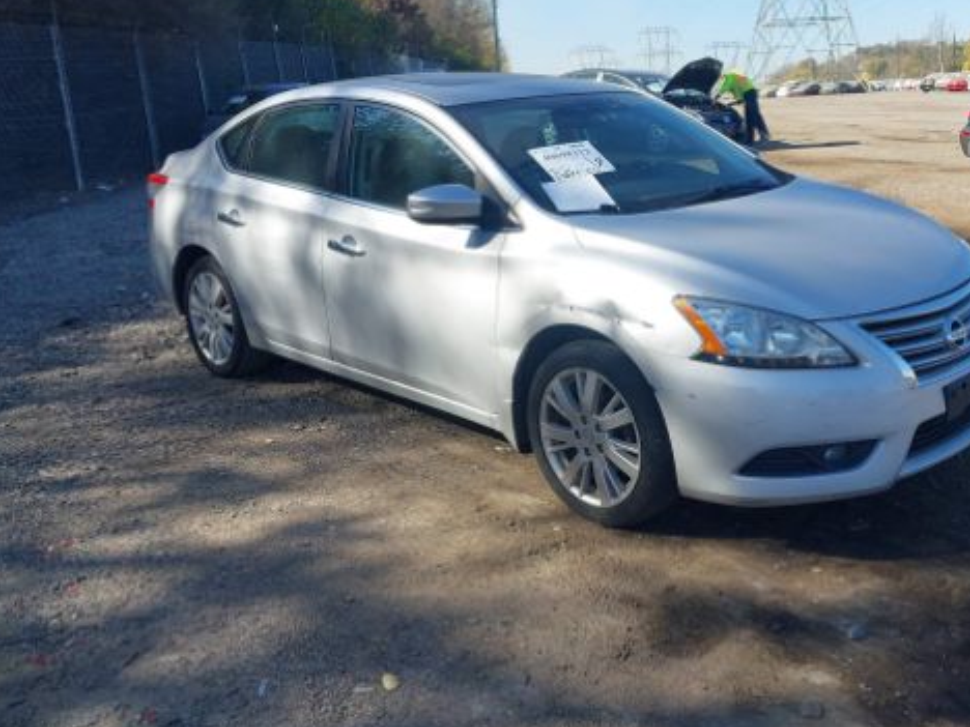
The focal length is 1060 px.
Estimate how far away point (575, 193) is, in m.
4.258
